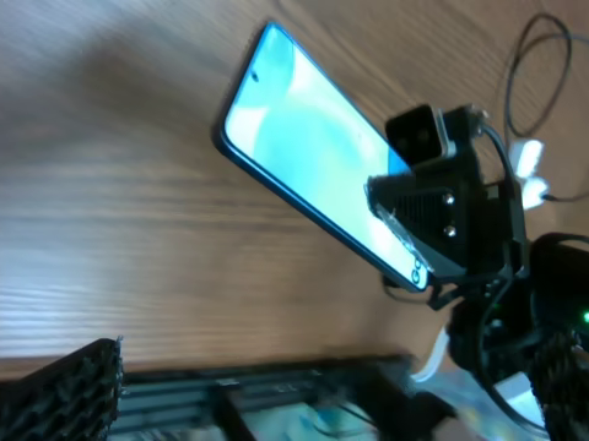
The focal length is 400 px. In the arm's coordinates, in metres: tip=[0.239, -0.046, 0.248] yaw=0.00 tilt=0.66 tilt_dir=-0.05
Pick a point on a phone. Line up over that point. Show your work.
Phone: at (295, 132)
Where the gripper would land: (89, 130)
Offset right in the image ≈ 0.058 m
Offset up in the image ≈ 0.026 m
Image right, in the arm's axes = (cos(yaw), sin(yaw)) = (cos(0.00), sin(0.00)) = (1.000, 0.000)
Image up, in the arm's axes = (-sin(yaw), cos(yaw)) = (0.000, 1.000)
Move = offset right × image right + offset up × image up = 0.058 × (1.000, 0.000) + 0.026 × (0.000, 1.000) = (0.058, 0.026) m
New position = tip + move = (0.239, -0.046) + (0.058, 0.026) = (0.297, -0.020) m
Length of the move = √(0.058² + 0.026²) = 0.064 m
Lined up before moving (within 0.02 m)? 0.064 ≥ 0.02, so no
